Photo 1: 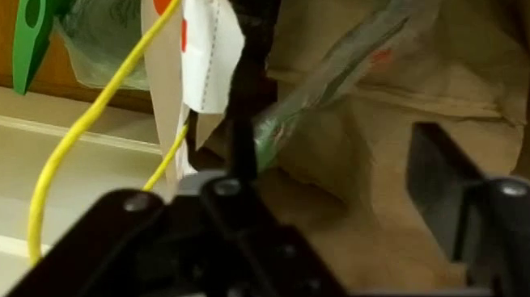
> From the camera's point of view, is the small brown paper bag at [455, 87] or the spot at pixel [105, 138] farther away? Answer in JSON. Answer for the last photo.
{"result": "spot at pixel [105, 138]"}
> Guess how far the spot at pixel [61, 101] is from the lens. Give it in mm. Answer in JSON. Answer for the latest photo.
{"result_mm": 1200}
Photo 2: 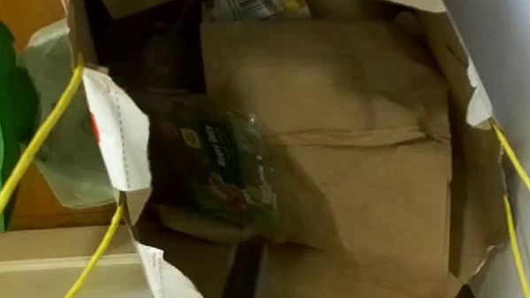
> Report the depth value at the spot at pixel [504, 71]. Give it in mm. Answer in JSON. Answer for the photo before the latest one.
{"result_mm": 380}
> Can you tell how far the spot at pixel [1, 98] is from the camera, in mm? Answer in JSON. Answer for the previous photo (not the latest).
{"result_mm": 1167}
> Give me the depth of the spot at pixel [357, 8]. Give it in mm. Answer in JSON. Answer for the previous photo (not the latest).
{"result_mm": 359}
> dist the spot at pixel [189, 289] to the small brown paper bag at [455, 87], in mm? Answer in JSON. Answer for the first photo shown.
{"result_mm": 292}
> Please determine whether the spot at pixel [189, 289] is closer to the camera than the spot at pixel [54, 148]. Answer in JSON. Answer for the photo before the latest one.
{"result": true}
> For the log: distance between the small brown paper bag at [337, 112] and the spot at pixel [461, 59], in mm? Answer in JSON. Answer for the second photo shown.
{"result_mm": 93}
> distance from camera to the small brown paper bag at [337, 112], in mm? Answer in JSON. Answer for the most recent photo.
{"result_mm": 432}
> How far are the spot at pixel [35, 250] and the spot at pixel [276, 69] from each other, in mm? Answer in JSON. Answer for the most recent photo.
{"result_mm": 911}
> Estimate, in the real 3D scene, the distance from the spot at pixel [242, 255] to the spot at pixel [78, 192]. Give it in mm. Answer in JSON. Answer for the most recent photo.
{"result_mm": 914}
